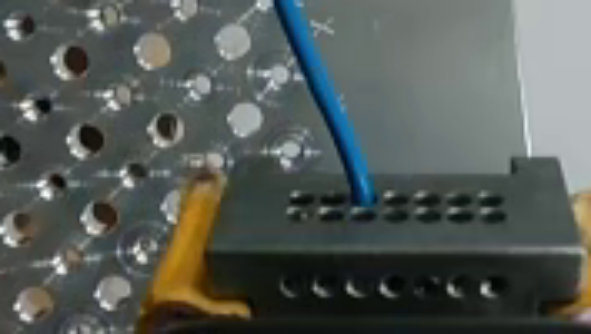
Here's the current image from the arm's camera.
1. Could you estimate how far the spot at x=252, y=45 is from the camera (m)? Roughly is fine. Tell me briefly.
Close to 0.26 meters.
2. Camera distance of the spot at x=482, y=81 (m)? Roughly is fine. Tell me briefly.
Depth: 0.27 meters.
3. What's the depth to the spot at x=198, y=35 (m)? Roughly is fine. Tell me briefly.
Looks like 0.26 meters.
